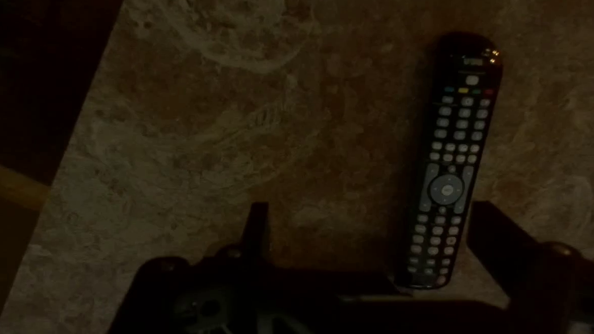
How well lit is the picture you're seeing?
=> It is quite dark, with dim lighting and deep shadows.
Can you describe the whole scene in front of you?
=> A black remote control lies on a mottled, stone-patterned brown surface. The dark parts of my gripper show along the bottom of the view, and the area beyond the surface's left edge is mostly in shadow.
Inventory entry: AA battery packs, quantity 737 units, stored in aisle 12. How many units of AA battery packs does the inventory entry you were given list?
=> 737 units
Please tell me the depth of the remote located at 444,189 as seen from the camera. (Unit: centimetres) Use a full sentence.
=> Along the camera's viewing axis, the remote located at 444,189 is 28 centimeters out.
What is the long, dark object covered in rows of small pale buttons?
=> A remote control
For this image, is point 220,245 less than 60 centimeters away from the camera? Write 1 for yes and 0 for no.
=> 1
